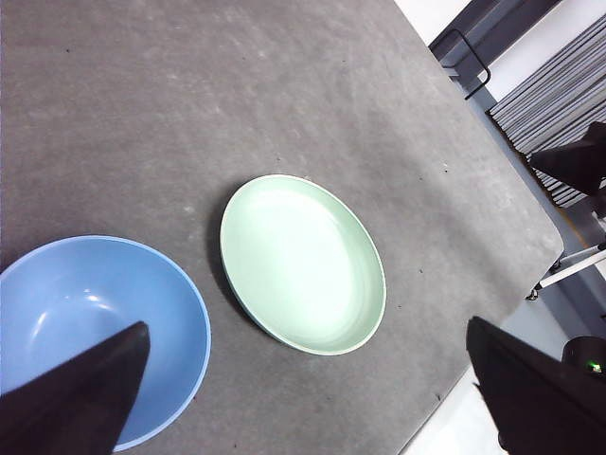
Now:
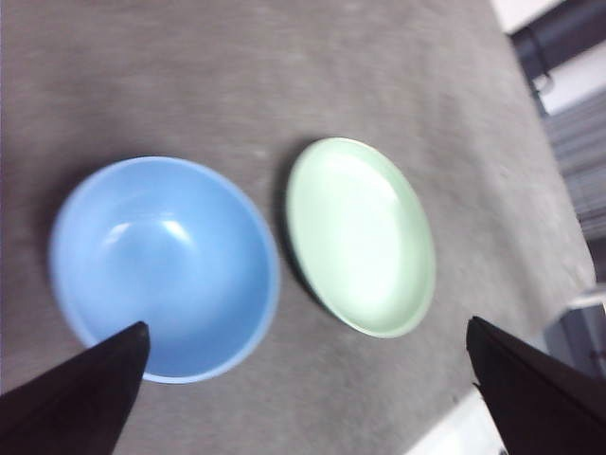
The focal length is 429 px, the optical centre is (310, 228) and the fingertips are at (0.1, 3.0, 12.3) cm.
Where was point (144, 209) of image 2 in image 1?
[66, 292]
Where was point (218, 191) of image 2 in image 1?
[140, 257]
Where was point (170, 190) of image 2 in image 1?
[90, 267]
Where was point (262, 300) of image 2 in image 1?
[201, 353]
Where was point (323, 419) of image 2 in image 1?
[297, 451]
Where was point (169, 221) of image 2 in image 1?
[93, 298]
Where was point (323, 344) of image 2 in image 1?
[285, 376]
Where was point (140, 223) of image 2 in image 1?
[64, 306]
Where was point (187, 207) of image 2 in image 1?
[110, 279]
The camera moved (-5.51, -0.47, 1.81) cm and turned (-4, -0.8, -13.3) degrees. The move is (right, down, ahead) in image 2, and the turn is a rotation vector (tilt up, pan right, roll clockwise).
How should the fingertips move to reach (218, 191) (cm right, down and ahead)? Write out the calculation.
Same point in image 1: (140, 257)
Lens distortion: small
Without the rotation = (140, 257) rotated by (4, 0.8, 13.3) degrees = (148, 188)
Parallax in x = 148 − 218 = -70 px
Pixels from centre = 148 − 310 = -162 px
Depth = (focal length × move right − pixels from centre × move ahead) / parallax = (429 × (-5.51) − (-162) × 1.81) / (-70) = (-2363.79 − (-293.22)) / (-70) = -2070.57 / (-70) = 29.6 cm
Right of the camera = (x − centre x) × depth / focal length = (218 − 310) × 29.6 / 429 = -6.3 cm
Down from the camera = (y − centre y) × depth / focal length = (191 − 228) × 29.6 / 429 = -2.6 cm
Offset = (right, down, depth) − fingertips = (-6.3, -2.6, 29.6) − (0.1, 3.0, 12.3) = (-6.4, -5.6, 17.3) cm
Would the fingertips close on that exact spot? no
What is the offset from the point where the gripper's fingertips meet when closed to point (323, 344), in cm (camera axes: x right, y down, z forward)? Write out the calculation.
Same point in image 1: (285, 376)
Lens distortion: small
Without the rotation = (285, 376) rotated by (4, 0.8, 13.3) degrees = (262, 335)
Parallax in x = 262 − 323 = -61 px
Pixels from centre = 262 − 310 = -48 px
Depth = (focal length × move right − pixels from centre × move ahead) / parallax = (429 × (-5.51) − (-48) × 1.81) / (-61) = (-2363.79 − (-86.88)) / (-61) = -2276.91 / (-61) = 37.3 cm
Right of the camera = (x − centre x) × depth / focal length = (323 − 310) × 37.3 / 429 = 1.1 cm
Down from the camera = (y − centre y) × depth / focal length = (344 − 228) × 37.3 / 429 = 10.1 cm
Offset = (right, down, depth) − fingertips = (1.1, 10.1, 37.3) − (0.1, 3.0, 12.3) = (1.0, 7.1, 25.0) cm
Would the fingertips close on that exact spot? no
